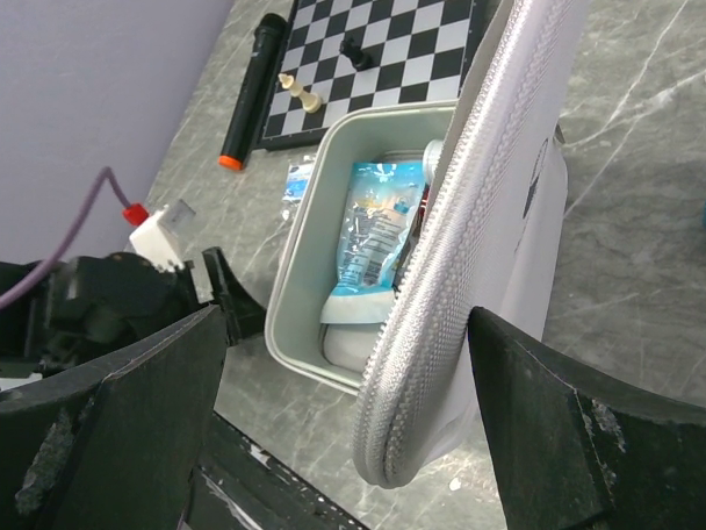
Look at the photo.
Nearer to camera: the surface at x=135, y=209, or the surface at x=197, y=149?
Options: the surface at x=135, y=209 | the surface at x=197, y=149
the surface at x=135, y=209
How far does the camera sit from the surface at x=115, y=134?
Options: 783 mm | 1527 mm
783 mm
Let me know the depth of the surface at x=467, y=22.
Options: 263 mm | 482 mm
482 mm
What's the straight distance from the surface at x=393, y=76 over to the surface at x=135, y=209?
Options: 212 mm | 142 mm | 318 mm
318 mm
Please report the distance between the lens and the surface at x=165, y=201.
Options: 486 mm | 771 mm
771 mm
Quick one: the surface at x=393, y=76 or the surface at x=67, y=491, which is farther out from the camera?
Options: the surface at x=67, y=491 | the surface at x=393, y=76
the surface at x=393, y=76
